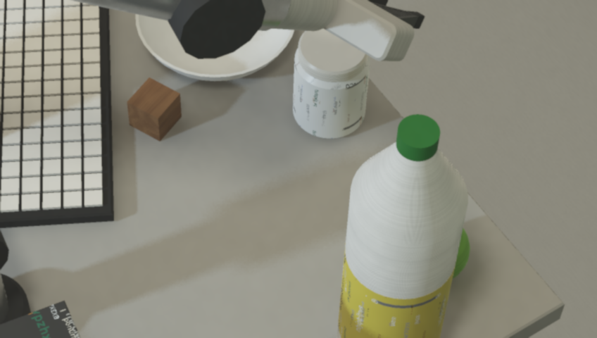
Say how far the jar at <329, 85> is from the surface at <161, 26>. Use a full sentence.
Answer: As the crow flies, the jar at <329, 85> to the surface at <161, 26> is 0.22 metres.
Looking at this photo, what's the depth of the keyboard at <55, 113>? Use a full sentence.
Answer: The distance between the lens and the keyboard at <55, 113> is 1.40 metres.
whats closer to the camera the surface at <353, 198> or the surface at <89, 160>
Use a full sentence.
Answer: Between the surface at <353, 198> and the surface at <89, 160>, the one that comes first in depth is the surface at <353, 198>.
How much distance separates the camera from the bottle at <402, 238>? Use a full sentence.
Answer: Seen from the camera, the bottle at <402, 238> lies at a depth of 1.07 metres.
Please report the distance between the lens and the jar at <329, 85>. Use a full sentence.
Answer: The camera is separated from the jar at <329, 85> by 1.35 metres.
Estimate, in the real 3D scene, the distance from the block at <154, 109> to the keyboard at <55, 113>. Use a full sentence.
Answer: The straight-line distance between the block at <154, 109> and the keyboard at <55, 113> is 0.10 metres.
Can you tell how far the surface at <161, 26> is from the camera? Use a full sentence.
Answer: Along the camera's viewing axis, the surface at <161, 26> is 1.48 metres out.
